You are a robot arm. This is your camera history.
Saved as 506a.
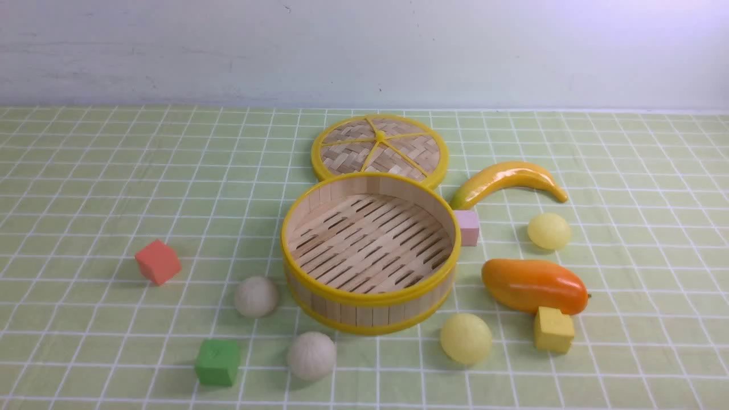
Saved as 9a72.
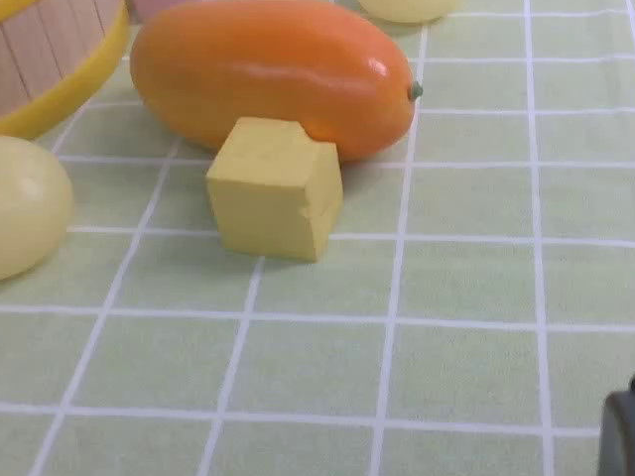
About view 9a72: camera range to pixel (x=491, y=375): 27 cm
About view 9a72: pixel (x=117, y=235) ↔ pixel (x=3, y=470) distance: 10 cm
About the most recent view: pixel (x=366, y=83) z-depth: 31 cm
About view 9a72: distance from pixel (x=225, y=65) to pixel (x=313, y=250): 7 cm
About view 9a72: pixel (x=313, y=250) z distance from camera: 31 cm
